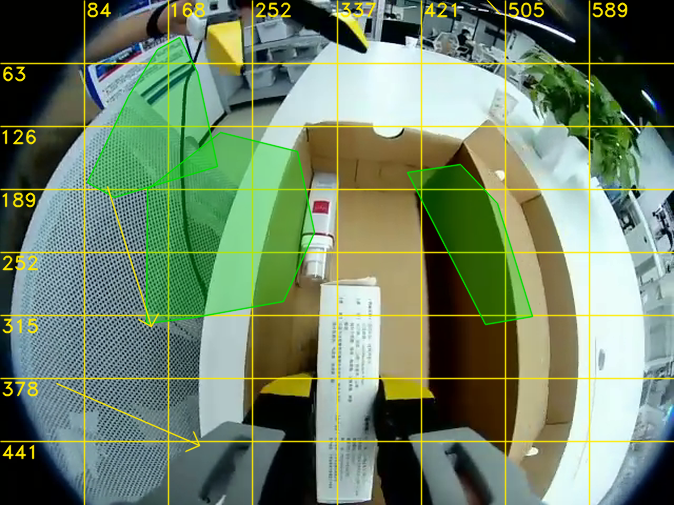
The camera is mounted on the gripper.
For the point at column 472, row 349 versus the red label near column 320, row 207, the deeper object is the red label near column 320, row 207.
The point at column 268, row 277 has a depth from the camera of 13.2 cm.
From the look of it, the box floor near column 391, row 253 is 21.4 cm from the camera.
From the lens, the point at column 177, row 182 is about 17.3 cm away.
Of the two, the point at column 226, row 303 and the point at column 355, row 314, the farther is the point at column 226, row 303.
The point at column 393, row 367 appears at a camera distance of 17.5 cm.
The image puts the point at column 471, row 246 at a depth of 16.5 cm.
